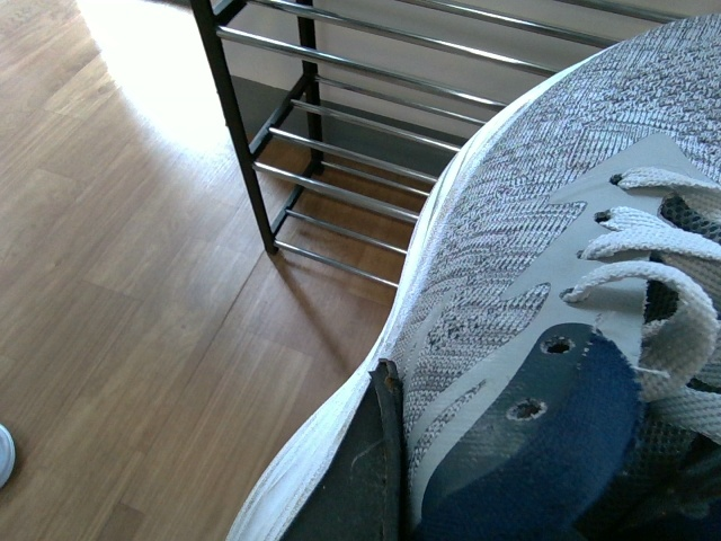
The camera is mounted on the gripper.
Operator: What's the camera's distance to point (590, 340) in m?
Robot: About 0.069 metres
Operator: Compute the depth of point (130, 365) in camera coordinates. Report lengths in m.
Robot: About 0.675 metres
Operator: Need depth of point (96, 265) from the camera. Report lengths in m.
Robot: About 0.764 metres
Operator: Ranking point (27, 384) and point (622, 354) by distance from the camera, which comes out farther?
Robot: Point (27, 384)
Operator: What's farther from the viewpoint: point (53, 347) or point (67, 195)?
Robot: Point (67, 195)
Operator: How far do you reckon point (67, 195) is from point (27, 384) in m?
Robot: About 0.369 metres
